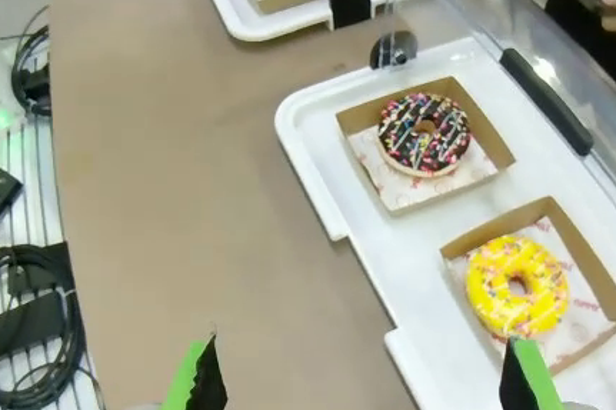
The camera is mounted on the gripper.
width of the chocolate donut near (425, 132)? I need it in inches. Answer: 3.6 in
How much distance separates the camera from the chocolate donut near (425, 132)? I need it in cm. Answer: 52.5 cm
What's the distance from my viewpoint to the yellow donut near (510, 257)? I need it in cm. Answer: 43.3 cm
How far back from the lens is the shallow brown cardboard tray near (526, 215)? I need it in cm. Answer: 47.0 cm
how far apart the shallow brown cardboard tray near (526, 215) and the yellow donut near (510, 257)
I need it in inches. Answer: 2.3 in
